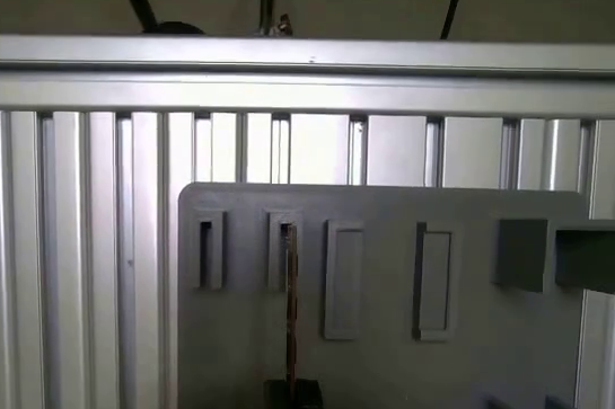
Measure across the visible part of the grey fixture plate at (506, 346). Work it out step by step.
Actual span ≈ 20.7 cm
Edges: (179, 307), (579, 323)
Apparent span = sqrt((579 - 179)^2 + (323 - 307)^2) = 400 px
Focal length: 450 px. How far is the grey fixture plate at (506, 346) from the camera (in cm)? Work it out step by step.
Distance = focal length * actual span / apparent span = 450 * 20.7 / 400 = 23.3 cm
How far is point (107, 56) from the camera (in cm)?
22.0
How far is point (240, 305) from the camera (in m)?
0.224
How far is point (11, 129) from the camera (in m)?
0.223
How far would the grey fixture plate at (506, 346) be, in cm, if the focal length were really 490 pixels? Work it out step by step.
Distance = focal length * actual span / apparent span = 490 * 20.7 / 400 = 25.4 cm
